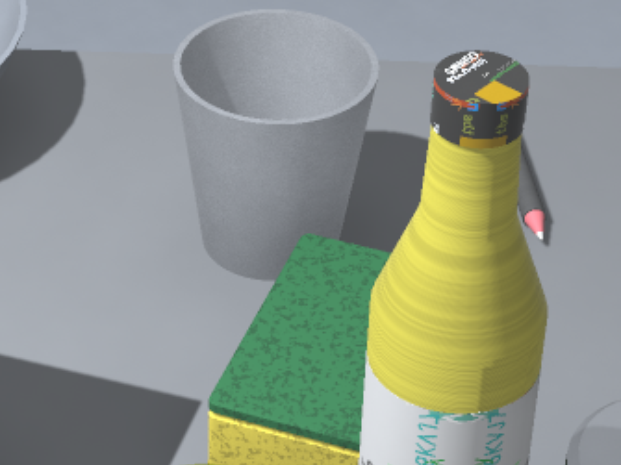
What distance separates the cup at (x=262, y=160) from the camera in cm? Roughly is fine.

95

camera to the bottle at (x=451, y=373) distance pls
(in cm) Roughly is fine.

76

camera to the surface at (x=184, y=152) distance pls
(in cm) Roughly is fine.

108

